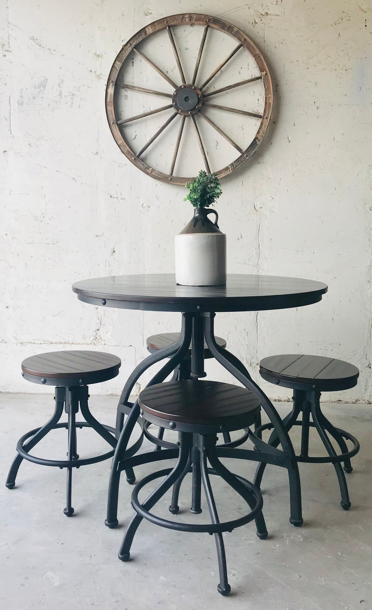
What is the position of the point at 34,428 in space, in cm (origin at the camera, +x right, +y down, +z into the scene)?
(-89, 72, 278)

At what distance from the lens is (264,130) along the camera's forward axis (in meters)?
3.10

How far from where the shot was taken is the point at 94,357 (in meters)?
2.19

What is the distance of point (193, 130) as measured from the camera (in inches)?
126

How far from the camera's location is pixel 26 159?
3.35 m

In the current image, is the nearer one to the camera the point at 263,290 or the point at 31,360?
the point at 263,290

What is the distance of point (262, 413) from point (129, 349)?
1.03 m

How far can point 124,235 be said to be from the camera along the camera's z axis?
3.34 m

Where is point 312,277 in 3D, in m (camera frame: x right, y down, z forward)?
(0.86, -0.19, 3.22)

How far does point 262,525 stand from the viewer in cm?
173

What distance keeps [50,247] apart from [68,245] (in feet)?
0.43

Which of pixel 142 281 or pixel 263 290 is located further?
pixel 142 281

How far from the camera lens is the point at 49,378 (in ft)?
6.27

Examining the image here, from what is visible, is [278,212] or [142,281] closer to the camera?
[142,281]

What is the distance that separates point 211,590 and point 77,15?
3438 millimetres

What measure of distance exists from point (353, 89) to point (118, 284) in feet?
7.20

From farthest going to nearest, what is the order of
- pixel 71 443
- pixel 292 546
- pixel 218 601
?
pixel 71 443, pixel 292 546, pixel 218 601

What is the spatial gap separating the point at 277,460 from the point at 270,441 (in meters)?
0.21

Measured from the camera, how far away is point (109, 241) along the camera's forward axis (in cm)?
336

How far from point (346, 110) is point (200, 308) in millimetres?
2244

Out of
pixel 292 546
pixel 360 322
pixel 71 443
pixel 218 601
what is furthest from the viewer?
pixel 360 322

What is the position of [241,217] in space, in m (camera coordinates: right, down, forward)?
(0.38, -0.60, 3.25)

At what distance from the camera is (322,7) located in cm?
306
